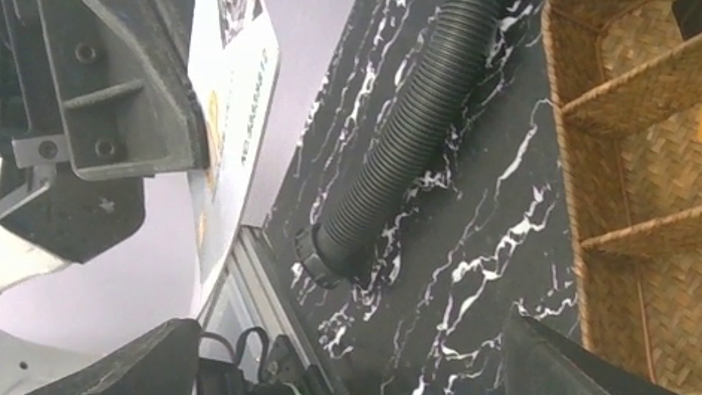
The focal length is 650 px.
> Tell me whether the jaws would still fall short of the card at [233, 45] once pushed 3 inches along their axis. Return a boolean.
False
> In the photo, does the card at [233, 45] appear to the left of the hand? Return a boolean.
True
